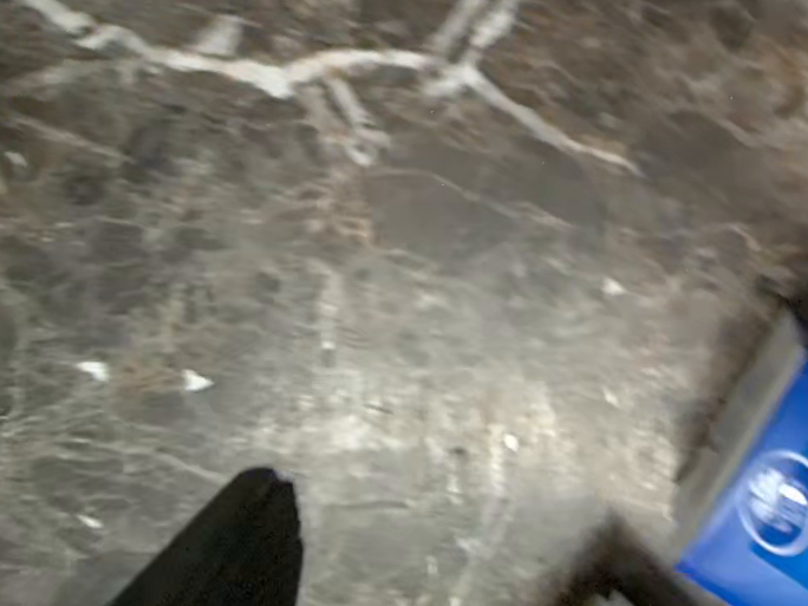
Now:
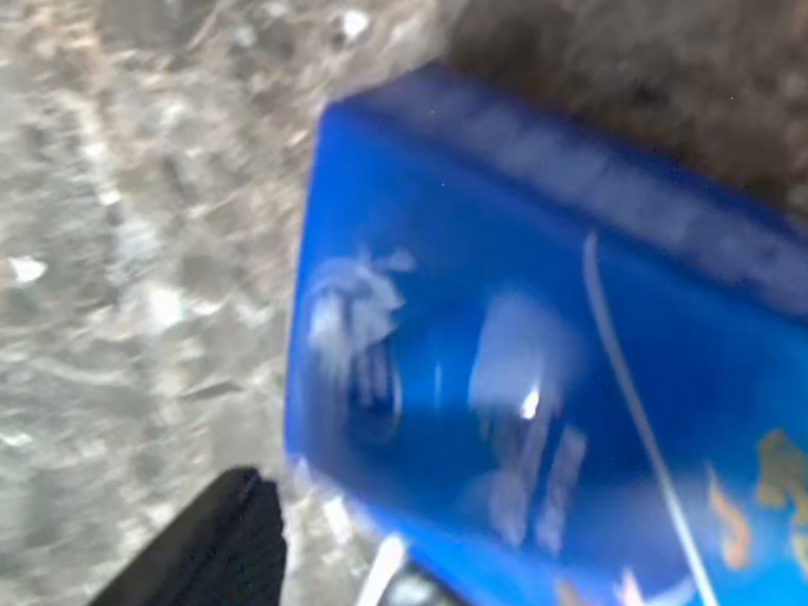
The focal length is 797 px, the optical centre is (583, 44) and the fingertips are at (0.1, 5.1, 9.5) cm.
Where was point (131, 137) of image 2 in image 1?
[375, 308]
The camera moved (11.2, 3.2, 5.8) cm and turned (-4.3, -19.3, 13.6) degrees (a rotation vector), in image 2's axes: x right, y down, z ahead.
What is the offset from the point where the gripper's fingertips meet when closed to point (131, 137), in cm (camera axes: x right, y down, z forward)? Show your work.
Match in image 1: (375, 308)
Lens distortion: small
With the camera's turn undone = (375, 308) rotated by (4.3, 19.3, -13.6) degrees = (705, 248)
Parallax in x = 705 - 131 = 574 px
Pixels from centre = 705 - 583 = 122 px
Depth = (focal length · move right - pixels from centre · move ahead) / parallax = (797 · 11.2 - 122 · 5.8) / 574 = (8926.4 - 707.6) / 574 = 8218.8 / 574 = 14.3 cm
Right of the camera = (x - centre x) · depth / focal length = (131 - 583) · 14.3 / 797 = -8.1 cm
Down from the camera = (y - centre y) · depth / focal length = (137 - 44) · 14.3 / 797 = 1.7 cm
From the fingertips = (right, down, depth) - fingertips = (-8.1, 1.7, 14.3) - (0.1, 5.1, 9.5) = (-8.2, -3.4, 4.8) cm
Would closing now pinch that exact spot? no
